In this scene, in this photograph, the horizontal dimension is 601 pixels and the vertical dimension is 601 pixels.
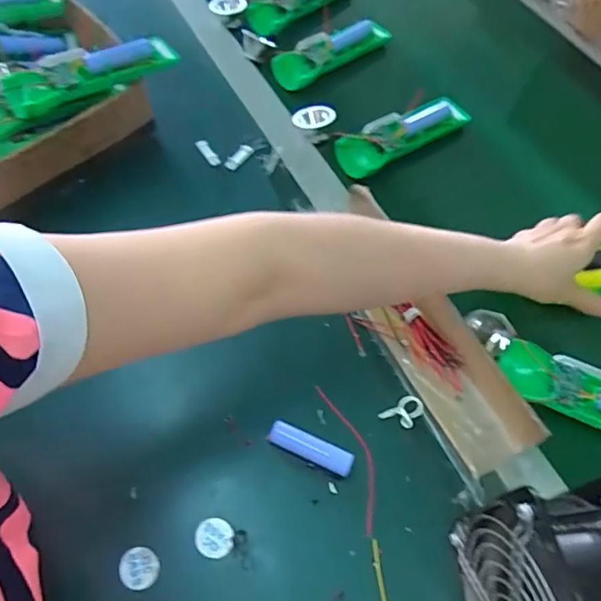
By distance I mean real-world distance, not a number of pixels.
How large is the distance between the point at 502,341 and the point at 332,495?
8.15 inches

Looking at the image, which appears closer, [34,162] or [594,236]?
[594,236]

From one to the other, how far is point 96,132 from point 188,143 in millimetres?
102

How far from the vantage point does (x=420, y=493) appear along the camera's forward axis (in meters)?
0.43

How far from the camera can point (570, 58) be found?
0.75 metres

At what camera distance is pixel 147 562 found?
39.7 cm

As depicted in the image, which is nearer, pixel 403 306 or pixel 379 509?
pixel 379 509

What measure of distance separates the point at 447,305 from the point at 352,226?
0.492 feet

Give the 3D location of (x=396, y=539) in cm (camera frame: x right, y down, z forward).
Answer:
(7.1, 17.9, 41.1)

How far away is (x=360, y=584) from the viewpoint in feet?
1.30

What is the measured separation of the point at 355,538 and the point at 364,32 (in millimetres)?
599

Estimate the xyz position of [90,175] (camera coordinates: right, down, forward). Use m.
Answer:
(-0.231, -0.137, 0.583)

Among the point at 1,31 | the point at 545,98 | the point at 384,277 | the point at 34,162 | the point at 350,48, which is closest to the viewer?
the point at 384,277

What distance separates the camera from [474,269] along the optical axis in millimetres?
412

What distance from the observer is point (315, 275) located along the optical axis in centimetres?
34.6

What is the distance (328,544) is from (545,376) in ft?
0.77

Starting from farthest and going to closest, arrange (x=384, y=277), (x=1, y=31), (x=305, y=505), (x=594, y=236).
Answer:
(x=1, y=31) → (x=594, y=236) → (x=305, y=505) → (x=384, y=277)

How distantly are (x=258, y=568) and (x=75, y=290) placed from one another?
26.3 centimetres

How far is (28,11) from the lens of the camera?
2.029ft

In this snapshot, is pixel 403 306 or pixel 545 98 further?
pixel 545 98

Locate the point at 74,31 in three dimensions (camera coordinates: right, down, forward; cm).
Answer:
(-27.1, -32.2, 63.6)

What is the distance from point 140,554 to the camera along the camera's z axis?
398 mm

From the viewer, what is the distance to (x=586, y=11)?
71.6 cm
